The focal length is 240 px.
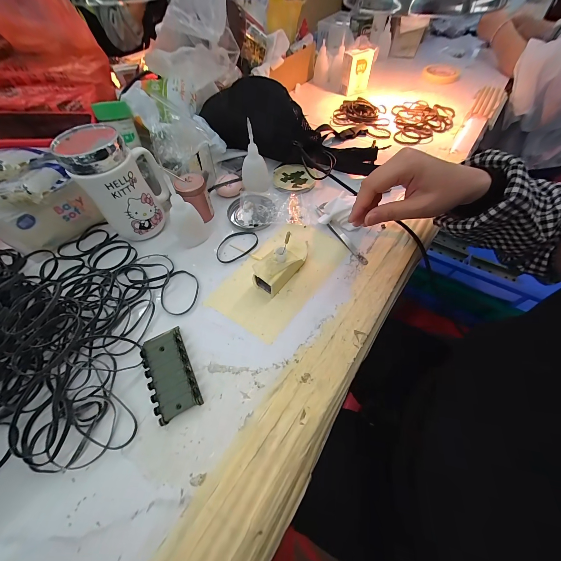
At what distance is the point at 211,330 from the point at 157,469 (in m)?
0.139

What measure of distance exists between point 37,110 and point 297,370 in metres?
0.521

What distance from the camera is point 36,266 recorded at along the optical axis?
1.163 feet

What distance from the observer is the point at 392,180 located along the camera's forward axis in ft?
0.805

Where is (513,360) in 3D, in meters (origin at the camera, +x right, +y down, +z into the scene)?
(0.339, 0.117, 0.348)

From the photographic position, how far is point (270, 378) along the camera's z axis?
0.862 ft

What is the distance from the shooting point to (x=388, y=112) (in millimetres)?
596

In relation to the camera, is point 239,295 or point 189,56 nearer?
point 239,295

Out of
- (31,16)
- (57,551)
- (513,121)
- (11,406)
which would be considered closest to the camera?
(57,551)

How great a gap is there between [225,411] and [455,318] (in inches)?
22.97

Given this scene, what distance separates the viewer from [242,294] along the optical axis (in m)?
0.321

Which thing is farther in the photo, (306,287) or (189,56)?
(189,56)

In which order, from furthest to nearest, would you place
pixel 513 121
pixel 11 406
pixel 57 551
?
1. pixel 513 121
2. pixel 11 406
3. pixel 57 551

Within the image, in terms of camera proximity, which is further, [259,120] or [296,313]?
[259,120]

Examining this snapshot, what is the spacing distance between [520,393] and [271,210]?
44.4 cm

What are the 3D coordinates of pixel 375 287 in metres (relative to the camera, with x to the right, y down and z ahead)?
(0.129, 0.009, 0.324)

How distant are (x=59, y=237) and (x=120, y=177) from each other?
0.164 m

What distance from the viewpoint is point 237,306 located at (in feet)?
1.020

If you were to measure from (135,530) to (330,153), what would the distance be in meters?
0.567

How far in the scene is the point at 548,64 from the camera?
628mm

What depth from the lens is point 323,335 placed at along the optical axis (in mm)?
289

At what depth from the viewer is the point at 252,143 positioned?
372 mm

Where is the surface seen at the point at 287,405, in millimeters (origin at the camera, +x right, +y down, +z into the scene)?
(7, 130, 247)
